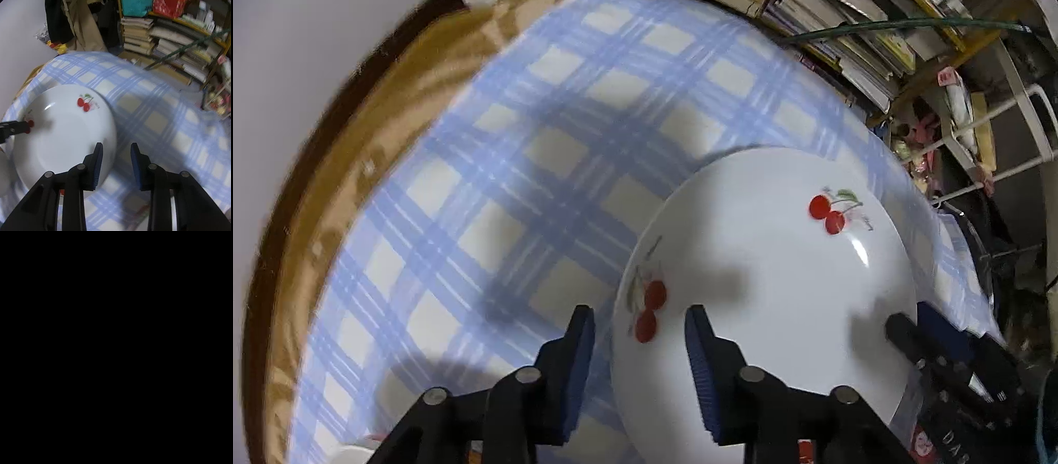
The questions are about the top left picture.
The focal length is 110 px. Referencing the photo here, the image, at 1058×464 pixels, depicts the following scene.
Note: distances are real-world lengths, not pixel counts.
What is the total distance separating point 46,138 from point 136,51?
0.779m

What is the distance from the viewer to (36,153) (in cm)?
14.8

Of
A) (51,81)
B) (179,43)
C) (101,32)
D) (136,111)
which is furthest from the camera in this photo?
(101,32)

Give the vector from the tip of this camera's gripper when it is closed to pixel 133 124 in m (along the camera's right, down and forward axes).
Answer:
(0.022, -0.028, 0.022)

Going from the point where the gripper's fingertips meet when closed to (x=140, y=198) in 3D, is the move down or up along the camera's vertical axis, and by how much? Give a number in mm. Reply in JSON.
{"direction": "down", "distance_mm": 69}

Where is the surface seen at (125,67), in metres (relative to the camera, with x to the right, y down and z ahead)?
(0.021, -0.104, 0.223)

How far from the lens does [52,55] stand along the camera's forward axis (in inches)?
32.54

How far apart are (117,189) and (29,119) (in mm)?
192

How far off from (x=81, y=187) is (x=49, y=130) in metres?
0.146

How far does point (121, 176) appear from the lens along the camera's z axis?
126mm

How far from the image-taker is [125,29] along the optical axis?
563 millimetres

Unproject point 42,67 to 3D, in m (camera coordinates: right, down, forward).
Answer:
(-0.237, -0.155, 0.273)

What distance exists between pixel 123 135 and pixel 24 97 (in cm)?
27.6

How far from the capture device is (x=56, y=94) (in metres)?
0.176

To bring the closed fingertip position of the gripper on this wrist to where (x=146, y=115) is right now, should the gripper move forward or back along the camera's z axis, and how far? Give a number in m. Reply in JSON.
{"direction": "forward", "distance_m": 0.027}

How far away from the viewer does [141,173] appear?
0.067 metres

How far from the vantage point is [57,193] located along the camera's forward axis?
0.051 m

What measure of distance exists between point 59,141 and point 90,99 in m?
0.084

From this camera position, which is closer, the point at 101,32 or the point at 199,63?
the point at 199,63

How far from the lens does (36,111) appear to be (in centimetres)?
16.8

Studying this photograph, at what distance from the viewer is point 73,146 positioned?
15.1 centimetres

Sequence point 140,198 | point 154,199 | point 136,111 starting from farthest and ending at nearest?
point 136,111 → point 140,198 → point 154,199

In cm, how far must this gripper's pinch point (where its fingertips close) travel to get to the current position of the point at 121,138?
1.9

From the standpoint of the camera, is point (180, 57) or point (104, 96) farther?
point (180, 57)

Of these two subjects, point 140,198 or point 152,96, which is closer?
point 140,198

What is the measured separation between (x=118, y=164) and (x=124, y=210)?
6.8 cm

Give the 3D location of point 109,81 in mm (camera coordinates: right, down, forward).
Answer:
(-10, -60, 188)
